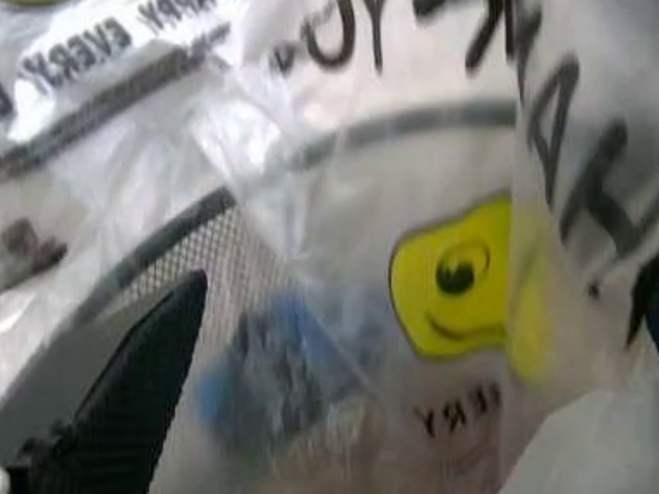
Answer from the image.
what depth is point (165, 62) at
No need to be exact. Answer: ~40 cm
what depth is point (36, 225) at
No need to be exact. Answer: ~35 cm
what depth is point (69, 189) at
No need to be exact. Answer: ~36 cm
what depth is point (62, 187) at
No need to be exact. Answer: ~36 cm
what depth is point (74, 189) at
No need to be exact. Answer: ~36 cm
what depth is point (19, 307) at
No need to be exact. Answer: ~36 cm
